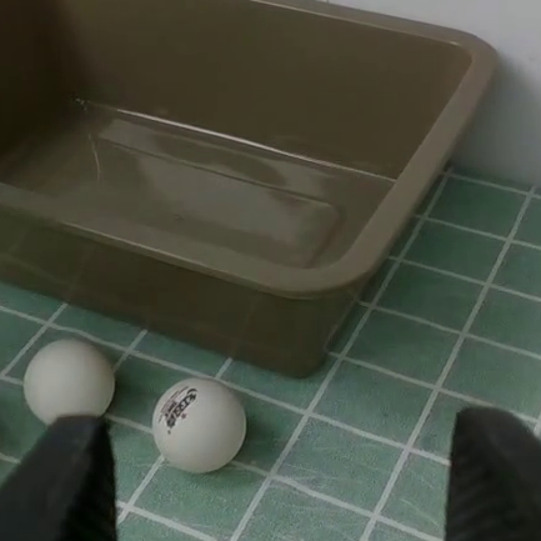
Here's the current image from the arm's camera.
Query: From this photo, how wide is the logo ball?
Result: ~4.1 centimetres.
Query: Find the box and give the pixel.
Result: x=168, y=250
